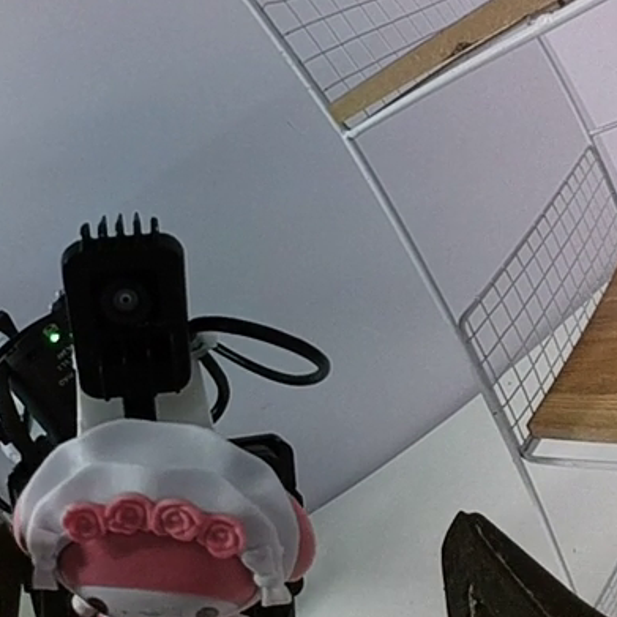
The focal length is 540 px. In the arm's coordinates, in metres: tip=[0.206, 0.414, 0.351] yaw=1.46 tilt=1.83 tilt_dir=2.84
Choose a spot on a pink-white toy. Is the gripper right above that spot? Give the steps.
Pink-white toy: pixel (168, 529)
Where the gripper would land: (228, 558)
Error right in the picture ≈ 0.000 m
Error up in the picture ≈ -0.012 m, ignoring height (the point only appears above the landing spot because of the viewpoint)
Picture right, in the arm's axes = (cos(yaw), sin(yaw)) = (cos(1.46), sin(1.46)) = (0.111, 0.994)
Picture up, in the arm's axes = (-sin(yaw), cos(yaw)) = (-0.994, 0.111)
Move = error right × picture right + error up × picture up = 0.000 × (0.111, 0.994) + (-0.012) × (-0.994, 0.111) = (0.012, -0.001) m
Target = tip + move = (0.206, 0.414) + (0.012, -0.001) = (0.218, 0.413) m
Length of the move = √(0.012² + (-0.001)²) = 0.012 m
Lined up (within 0.02 m)? 0.012 < 0.02, so yes
